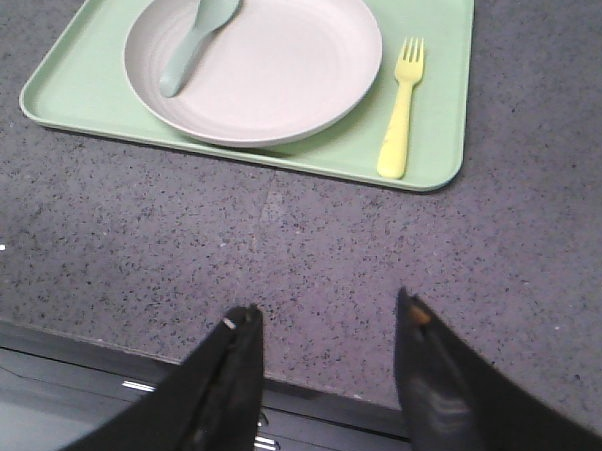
**Question:** Reading the image from its left edge, does the pale yellow fork at (399, 109) come later than the grey-green spoon at (195, 31)?
**Answer:** yes

**Question:** If the items were numbered upward starting from the bottom of the picture, which of the pale yellow fork at (399, 109) or the grey-green spoon at (195, 31) gets the larger number?
**Answer:** the grey-green spoon

**Question:** To grab the pale yellow fork at (399, 109) from the side while staying clear of the grey-green spoon at (195, 31), approach from its right or left side, camera's view?
**Answer:** right

**Question:** Reading the photo as a north-up map, which of the pale yellow fork at (399, 109) or the grey-green spoon at (195, 31) would you reach first when walking in from its northern edge?
**Answer:** the grey-green spoon

